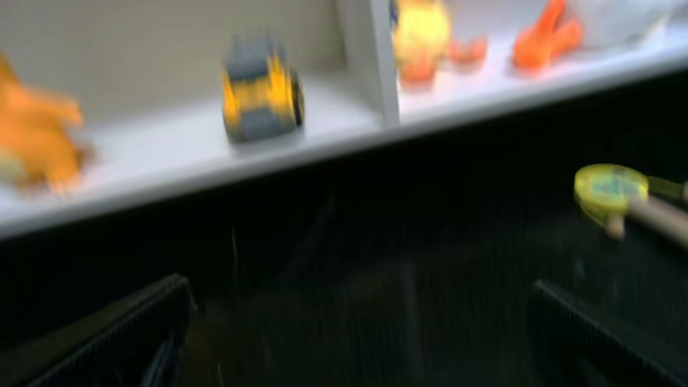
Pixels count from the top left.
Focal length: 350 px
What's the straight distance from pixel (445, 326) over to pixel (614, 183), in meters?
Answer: approx. 0.185 m
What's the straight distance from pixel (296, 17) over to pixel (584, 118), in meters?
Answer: approx. 0.363 m
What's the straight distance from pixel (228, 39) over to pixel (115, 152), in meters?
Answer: approx. 0.181 m
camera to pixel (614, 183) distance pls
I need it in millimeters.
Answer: approx. 279 mm
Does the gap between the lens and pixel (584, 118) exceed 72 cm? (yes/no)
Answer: no
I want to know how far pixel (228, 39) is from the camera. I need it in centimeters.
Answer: approx. 40.4 cm
